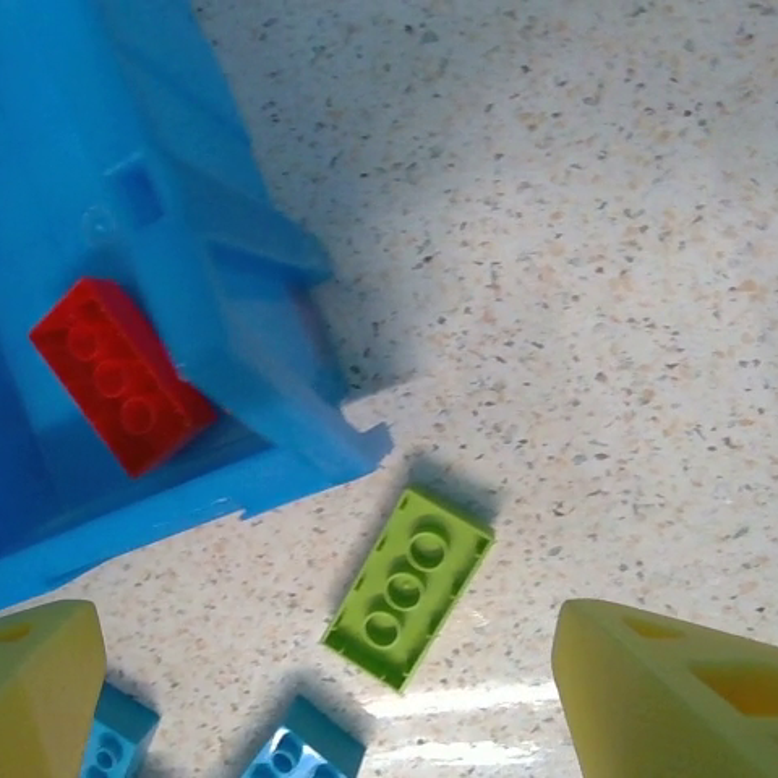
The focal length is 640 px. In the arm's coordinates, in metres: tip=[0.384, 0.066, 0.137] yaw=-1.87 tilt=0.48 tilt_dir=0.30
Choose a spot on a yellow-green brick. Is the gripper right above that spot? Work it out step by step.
Yellow-green brick: at (409, 587)
Going straight down, the gripper lands at: (430, 475)
Offset right in the image ≈ -0.006 m
Offset up in the image ≈ -0.038 m
Image right, in the arm's axes = (cos(yaw), sin(yaw)) = (cos(-1.87), sin(-1.87)) = (-0.295, -0.956)
Image up, in the arm's axes = (-sin(yaw), cos(yaw)) = (0.956, -0.295)
Move = offset right × image right + offset up × image up = -0.006 × (-0.295, -0.956) + (-0.038) × (0.956, -0.295) = (-0.035, 0.017) m
New position = tip + move = (0.384, 0.066) + (-0.035, 0.017) = (0.349, 0.083) m
Length of the move = √((-0.035)² + 0.017²) = 0.039 m
Lined up (within 0.02 m)? 0.039 ≥ 0.02, so no
